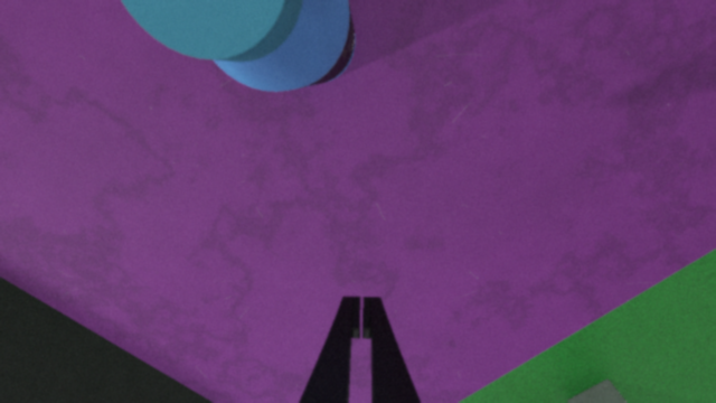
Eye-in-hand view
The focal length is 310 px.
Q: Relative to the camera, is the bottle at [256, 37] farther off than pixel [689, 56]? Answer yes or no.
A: No.
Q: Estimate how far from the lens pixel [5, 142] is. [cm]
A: 19 cm.
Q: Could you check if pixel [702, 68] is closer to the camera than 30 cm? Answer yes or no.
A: Yes.
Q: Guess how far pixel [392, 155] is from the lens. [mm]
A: 193 mm.
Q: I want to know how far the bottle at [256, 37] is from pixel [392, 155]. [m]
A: 0.15 m.
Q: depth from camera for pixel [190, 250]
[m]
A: 0.22 m.
